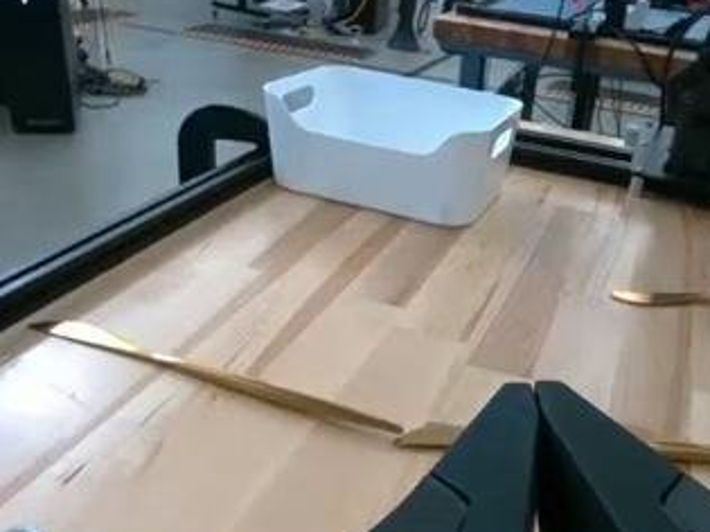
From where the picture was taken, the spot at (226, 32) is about 554 cm away.
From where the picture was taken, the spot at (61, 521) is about 30 cm away.
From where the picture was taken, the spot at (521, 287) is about 50 cm away.
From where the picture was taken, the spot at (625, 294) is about 49 cm away.
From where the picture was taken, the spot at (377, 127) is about 69 cm away.
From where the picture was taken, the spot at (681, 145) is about 68 cm away.
